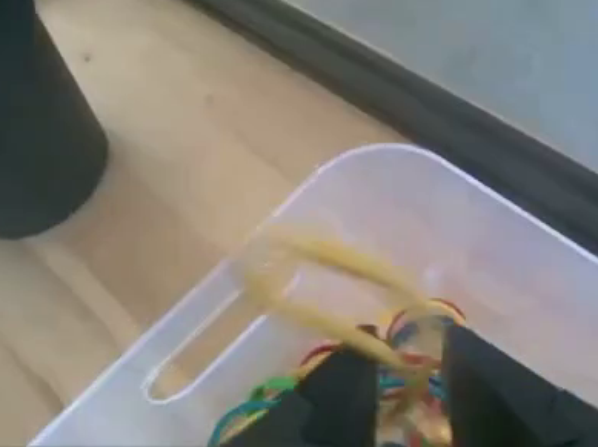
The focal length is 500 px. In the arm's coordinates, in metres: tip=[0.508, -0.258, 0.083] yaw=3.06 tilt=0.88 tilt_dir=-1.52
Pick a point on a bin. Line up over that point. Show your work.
Bin: pixel (569, 334)
Where the gripper would land: (428, 426)
Offset right in the image ≈ 0.055 m
Offset up in the image ≈ 0.032 m
Image right, in the arm's axes = (cos(yaw), sin(yaw)) = (cos(3.06), sin(3.06)) = (-0.997, 0.082)
Image up, in the arm's axes = (-sin(yaw), cos(yaw)) = (-0.082, -0.997)
Move = offset right × image right + offset up × image up = 0.055 × (-0.997, 0.082) + 0.032 × (-0.082, -0.997) = (-0.057, -0.027) m
New position = tip + move = (0.508, -0.258) + (-0.057, -0.027) = (0.451, -0.285) m
Length of the move = √((-0.057)² + (-0.027)²) = 0.063 m
Lined up already (within 0.02 m)? 0.063 ≥ 0.02, so no
